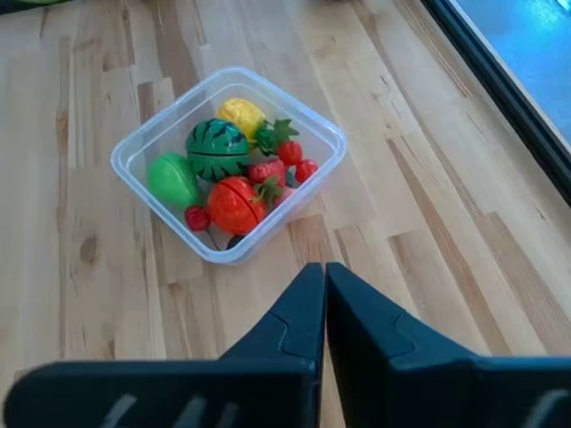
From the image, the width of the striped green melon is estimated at 0.06m.
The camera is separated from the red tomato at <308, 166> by 0.39m.
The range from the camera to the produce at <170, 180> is 0.37m.
